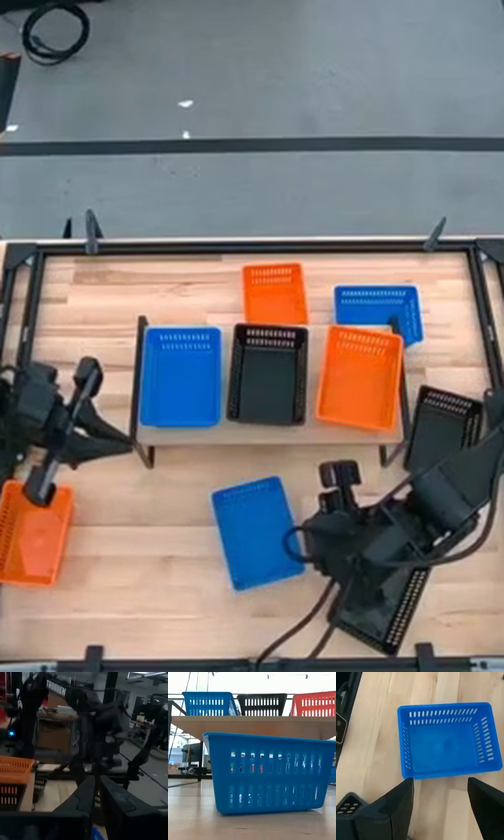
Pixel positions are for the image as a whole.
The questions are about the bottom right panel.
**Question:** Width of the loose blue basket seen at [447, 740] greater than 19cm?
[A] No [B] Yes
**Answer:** [A] No

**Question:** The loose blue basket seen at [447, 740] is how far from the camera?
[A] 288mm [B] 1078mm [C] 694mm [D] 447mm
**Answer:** [A] 288mm

